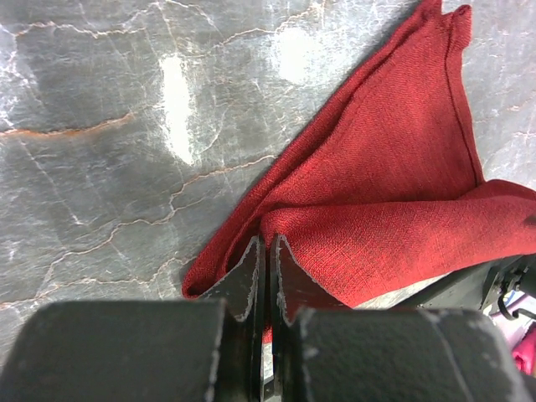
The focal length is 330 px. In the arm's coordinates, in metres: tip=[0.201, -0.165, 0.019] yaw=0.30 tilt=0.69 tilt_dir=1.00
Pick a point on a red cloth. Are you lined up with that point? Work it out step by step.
Red cloth: at (380, 200)
Going straight down, the gripper lands at: (258, 233)
Error right in the picture ≈ 0.085 m
Error up in the picture ≈ -0.004 m
Picture right, in the arm's axes = (cos(yaw), sin(yaw)) = (cos(0.30), sin(0.30)) = (0.955, 0.296)
Picture up, in the arm's axes = (-sin(yaw), cos(yaw)) = (-0.296, 0.955)
Move = error right * picture right + error up * picture up = 0.085 * (0.955, 0.296) + (-0.004) * (-0.296, 0.955) = (0.082, 0.021) m
Target = tip + move = (0.201, -0.165) + (0.082, 0.021) = (0.283, -0.144) m
Length of the move = sqrt(0.082^2 + 0.021^2) = 0.085 m
Lined up (within 0.02 m)? 0.085 >= 0.02, so no
